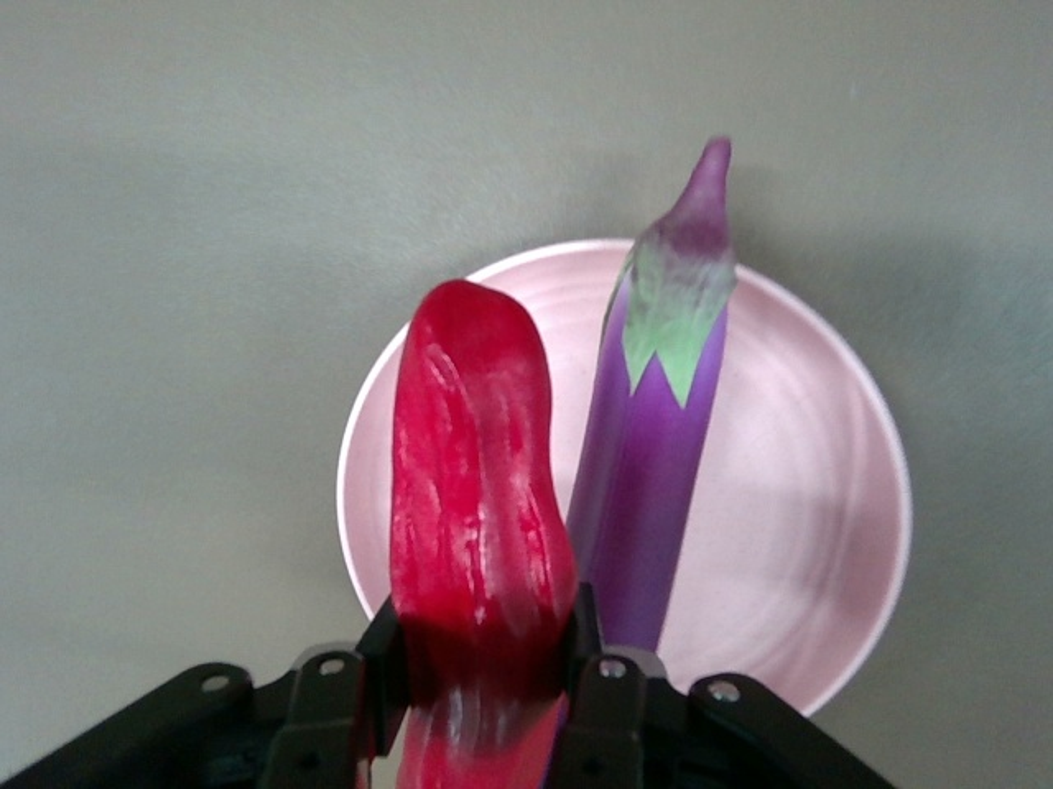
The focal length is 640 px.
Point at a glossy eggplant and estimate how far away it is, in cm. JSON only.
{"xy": [650, 477], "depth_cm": 16.5}
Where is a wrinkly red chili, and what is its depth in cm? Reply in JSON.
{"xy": [473, 525], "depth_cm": 12.1}
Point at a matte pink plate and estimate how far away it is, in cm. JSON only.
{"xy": [807, 495], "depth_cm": 22.5}
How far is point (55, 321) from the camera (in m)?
0.269
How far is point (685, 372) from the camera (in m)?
0.165
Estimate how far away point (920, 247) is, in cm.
21.1
